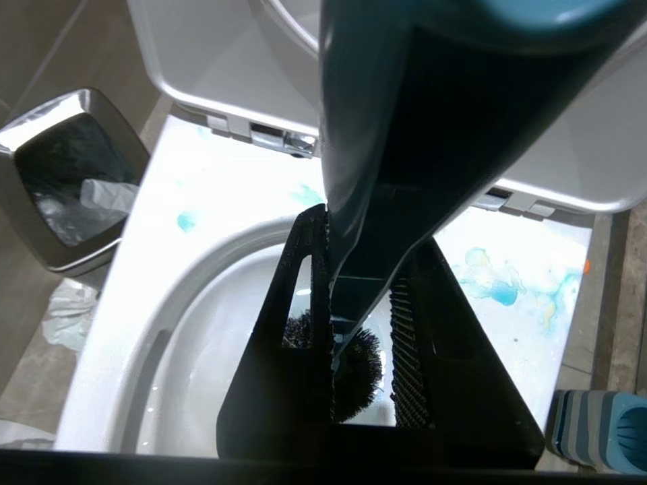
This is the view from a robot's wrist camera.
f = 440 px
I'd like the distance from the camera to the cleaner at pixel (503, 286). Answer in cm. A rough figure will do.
37 cm

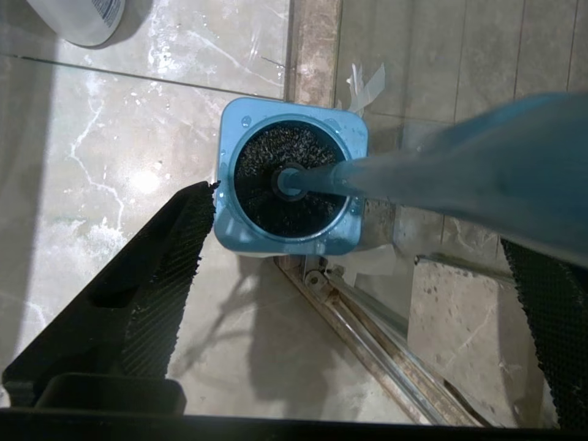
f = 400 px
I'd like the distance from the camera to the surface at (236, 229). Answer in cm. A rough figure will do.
24 cm

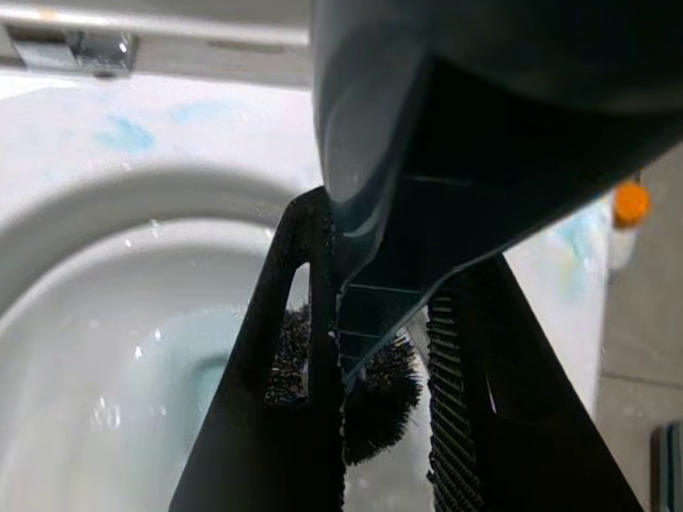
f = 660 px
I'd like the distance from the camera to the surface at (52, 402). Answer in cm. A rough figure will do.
40 cm

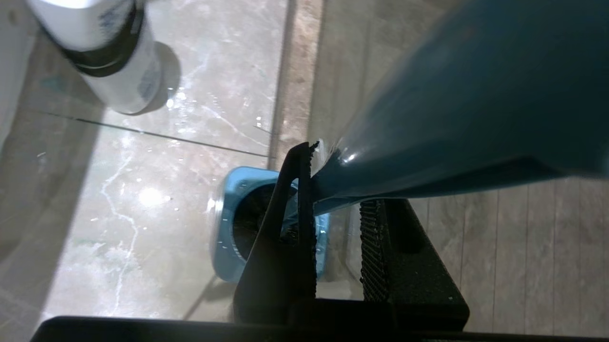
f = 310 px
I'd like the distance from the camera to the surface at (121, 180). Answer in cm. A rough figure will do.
37 cm

